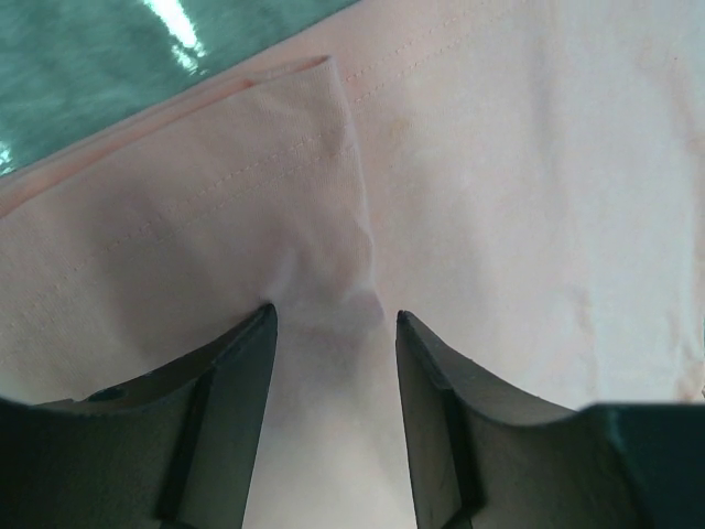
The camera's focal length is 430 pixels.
the spot at pixel <613, 292> camera depth:
10.1 in.
the spot at pixel <475, 379> depth:
3.4 in.
the spot at pixel <369, 494> farther than the spot at pixel <302, 435> by:
1.3 in.
the spot at pixel <322, 441> camera distance:
7.2 in.
camera-to-spot at pixel <74, 441> distance:
1.8 in.
